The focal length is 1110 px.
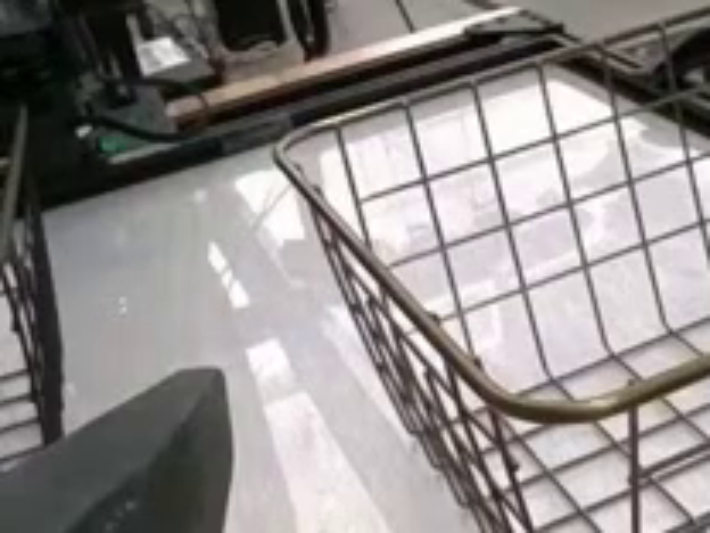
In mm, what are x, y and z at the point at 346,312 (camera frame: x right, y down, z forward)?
(-3, 23, 564)

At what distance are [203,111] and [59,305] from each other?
261mm

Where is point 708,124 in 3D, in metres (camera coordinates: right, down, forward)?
(0.219, -0.088, 0.669)

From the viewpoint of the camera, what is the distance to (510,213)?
618mm

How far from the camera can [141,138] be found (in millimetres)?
810

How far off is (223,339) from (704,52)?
37.2 cm

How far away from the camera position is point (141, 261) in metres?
0.676

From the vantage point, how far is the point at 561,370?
0.470 m

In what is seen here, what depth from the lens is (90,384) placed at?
0.556 meters

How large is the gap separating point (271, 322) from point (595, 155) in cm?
23.0

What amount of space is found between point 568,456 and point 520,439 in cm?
2.1

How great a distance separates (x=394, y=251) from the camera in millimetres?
610

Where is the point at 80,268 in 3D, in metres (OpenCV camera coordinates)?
(-0.164, 0.000, 0.685)

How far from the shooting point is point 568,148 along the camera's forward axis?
67.7cm

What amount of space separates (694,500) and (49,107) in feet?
1.697

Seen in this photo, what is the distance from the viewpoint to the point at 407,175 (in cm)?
70.4

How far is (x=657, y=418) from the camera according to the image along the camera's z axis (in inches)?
16.80
